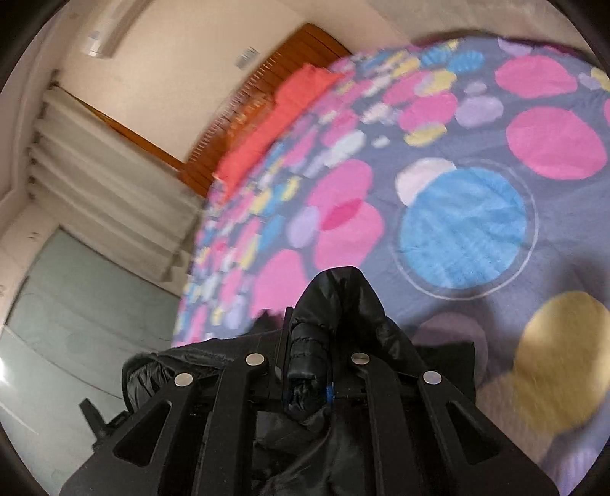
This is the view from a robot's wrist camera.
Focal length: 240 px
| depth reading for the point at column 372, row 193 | 12.2 in |
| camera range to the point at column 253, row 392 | 2.6 in |
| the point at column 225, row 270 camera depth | 25.8 in |
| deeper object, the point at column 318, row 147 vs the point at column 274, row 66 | the point at column 274, row 66 |
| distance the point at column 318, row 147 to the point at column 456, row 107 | 14.7 in |
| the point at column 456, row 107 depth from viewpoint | 9.6 in |
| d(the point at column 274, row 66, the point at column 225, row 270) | 50.6 in |
